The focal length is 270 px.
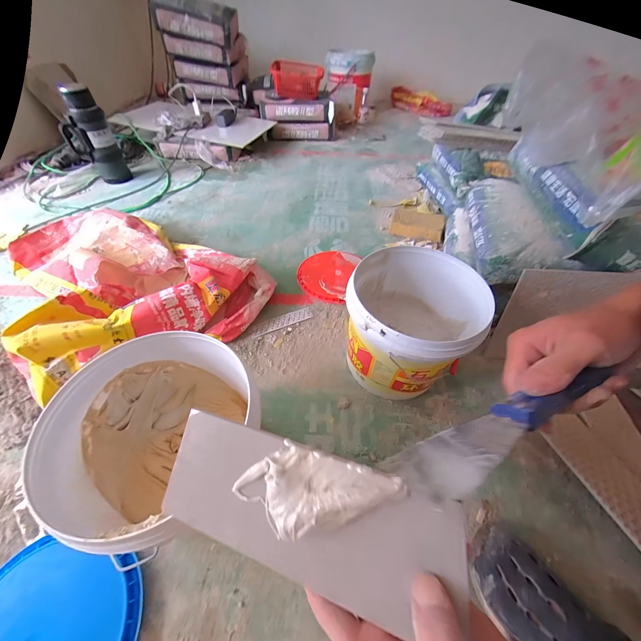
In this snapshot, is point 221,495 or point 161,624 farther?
point 161,624

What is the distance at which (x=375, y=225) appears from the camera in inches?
41.32

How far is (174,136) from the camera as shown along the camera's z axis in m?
1.402

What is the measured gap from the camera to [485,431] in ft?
0.695

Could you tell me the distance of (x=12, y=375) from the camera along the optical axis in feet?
1.956

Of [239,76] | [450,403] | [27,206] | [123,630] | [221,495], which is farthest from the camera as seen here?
[239,76]

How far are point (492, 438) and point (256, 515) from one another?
0.189 meters

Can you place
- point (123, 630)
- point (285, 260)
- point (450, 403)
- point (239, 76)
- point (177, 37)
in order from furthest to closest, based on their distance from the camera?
point (239, 76), point (177, 37), point (285, 260), point (450, 403), point (123, 630)

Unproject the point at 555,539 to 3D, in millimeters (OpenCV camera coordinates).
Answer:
(397, 369, 461)

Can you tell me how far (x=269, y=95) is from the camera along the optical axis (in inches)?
66.97

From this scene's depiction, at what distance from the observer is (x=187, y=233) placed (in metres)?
0.993

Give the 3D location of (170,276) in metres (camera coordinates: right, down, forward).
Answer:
(-0.443, -0.130, 0.809)

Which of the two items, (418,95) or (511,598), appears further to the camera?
(418,95)

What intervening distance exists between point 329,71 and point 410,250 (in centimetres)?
198.1

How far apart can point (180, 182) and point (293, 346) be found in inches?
42.74

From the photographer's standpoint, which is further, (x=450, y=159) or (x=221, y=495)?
(x=450, y=159)

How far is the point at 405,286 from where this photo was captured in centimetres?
62.7

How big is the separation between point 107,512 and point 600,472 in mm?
794

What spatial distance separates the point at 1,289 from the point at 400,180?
149.7cm

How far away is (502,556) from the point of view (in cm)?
41.3

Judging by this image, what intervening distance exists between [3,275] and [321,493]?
1206 mm

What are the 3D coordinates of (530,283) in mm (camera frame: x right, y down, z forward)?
(436, -76, 566)

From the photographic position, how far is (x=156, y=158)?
1418 mm
